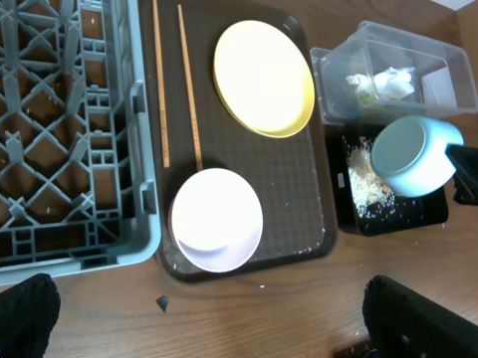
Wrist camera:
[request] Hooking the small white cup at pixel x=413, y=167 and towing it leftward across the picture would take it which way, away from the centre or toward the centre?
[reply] toward the centre
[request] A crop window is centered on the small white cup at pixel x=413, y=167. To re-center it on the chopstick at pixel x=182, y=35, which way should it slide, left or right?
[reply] left
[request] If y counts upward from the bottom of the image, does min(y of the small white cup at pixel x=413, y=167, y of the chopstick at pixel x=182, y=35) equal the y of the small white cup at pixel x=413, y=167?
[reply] yes
